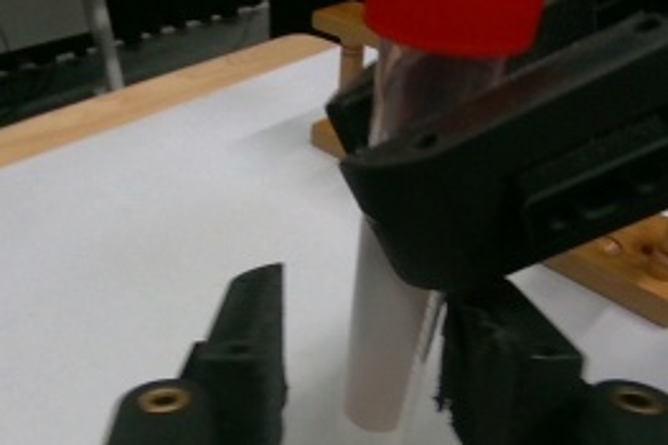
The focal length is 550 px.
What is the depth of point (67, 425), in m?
0.214
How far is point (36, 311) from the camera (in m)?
0.258
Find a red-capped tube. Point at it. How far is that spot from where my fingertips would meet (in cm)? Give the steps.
Where the fingertips would meet: pixel (362, 330), depth: about 11.4 cm
Red-capped tube: pixel (463, 21), depth: about 6.0 cm
Forward = object depth - fingertip depth = 6.0 - 11.4 = -5.4 cm
Right of the fingertips: about 0.7 cm
Down from the fingertips: about -3.7 cm
Distance = sqrt(forward^2 + right^2 + down^2) = sqrt((-5.4)^2 + 0.7^2 + (-3.7)^2) = 6.6 cm
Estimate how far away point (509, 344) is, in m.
0.073
